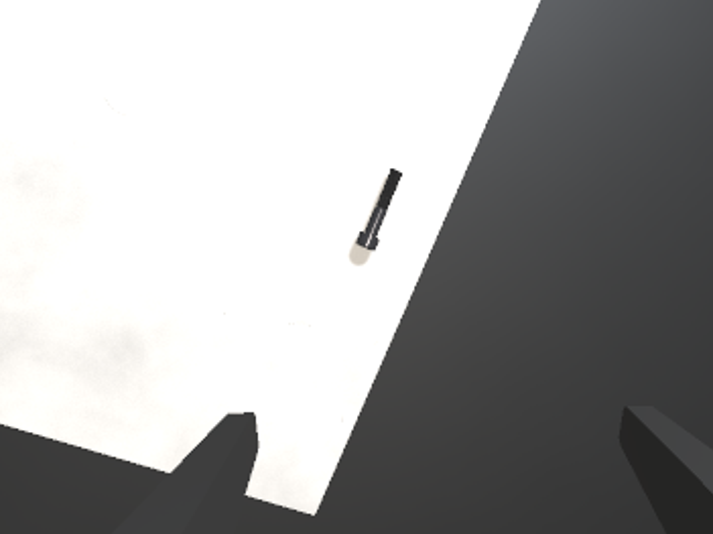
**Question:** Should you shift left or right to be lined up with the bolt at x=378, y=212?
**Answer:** left

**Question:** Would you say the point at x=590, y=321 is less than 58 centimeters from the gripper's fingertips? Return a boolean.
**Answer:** true

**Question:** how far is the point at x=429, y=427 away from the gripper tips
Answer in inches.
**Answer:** 9.0 inches

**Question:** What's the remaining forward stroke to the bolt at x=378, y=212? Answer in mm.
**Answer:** 203 millimeters

